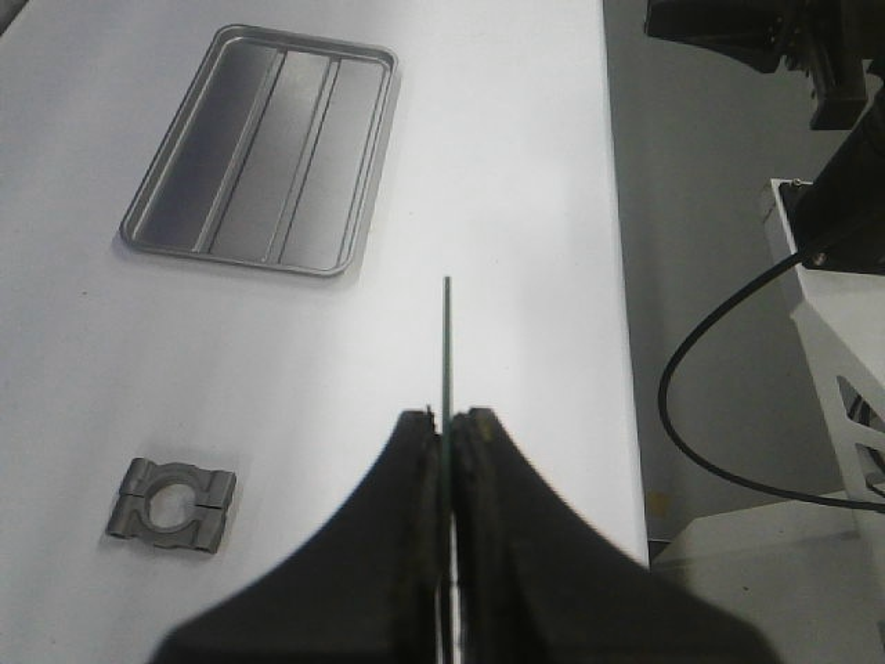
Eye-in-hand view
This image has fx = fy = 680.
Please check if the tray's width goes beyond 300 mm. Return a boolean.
False
